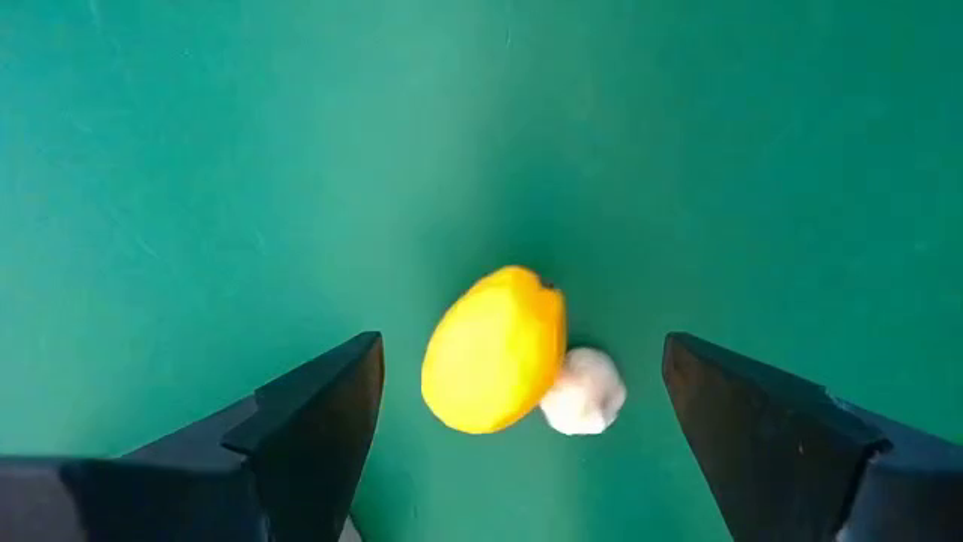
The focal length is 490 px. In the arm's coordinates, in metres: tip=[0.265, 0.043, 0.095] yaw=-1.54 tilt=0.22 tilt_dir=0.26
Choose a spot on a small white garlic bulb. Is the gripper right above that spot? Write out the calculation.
Small white garlic bulb: at (581, 393)
Spot straight below the gripper: (523, 303)
Offset right in the picture ≈ 0.023 m
Offset up in the picture ≈ -0.039 m
Picture right, in the arm's axes = (cos(yaw), sin(yaw)) = (cos(-1.54), sin(-1.54)) = (0.031, -1.000)
Picture up, in the arm's axes = (-sin(yaw), cos(yaw)) = (1.000, 0.031)
Move = offset right · picture right + offset up · picture up = 0.023 · (0.031, -1.000) + (-0.039) · (1.000, 0.031) = (-0.038, -0.024) m
Target = tip + move = (0.265, 0.043) + (-0.038, -0.024) = (0.227, 0.019) m
Length of the move = √((-0.038)² + (-0.024)²) = 0.045 m
Lined up (within 0.02 m)? 0.045 ≥ 0.02, so no
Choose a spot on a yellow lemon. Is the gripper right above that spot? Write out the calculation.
Yellow lemon: at (494, 350)
Spot straight below the gripper: (523, 303)
Offset right in the picture ≈ -0.011 m
Offset up in the picture ≈ -0.017 m
Picture right, in the arm's axes = (cos(yaw), sin(yaw)) = (cos(-1.54), sin(-1.54)) = (0.031, -1.000)
Picture up, in the arm's axes = (-sin(yaw), cos(yaw)) = (1.000, 0.031)
Move = offset right · picture right + offset up · picture up = -0.011 · (0.031, -1.000) + (-0.017) · (1.000, 0.031) = (-0.017, 0.010) m
Target = tip + move = (0.265, 0.043) + (-0.017, 0.010) = (0.248, 0.053) m
Length of the move = √((-0.017)² + 0.010²) = 0.01972 m
Lined up (within 0.02 m)? 0.01972 < 0.02, so yes
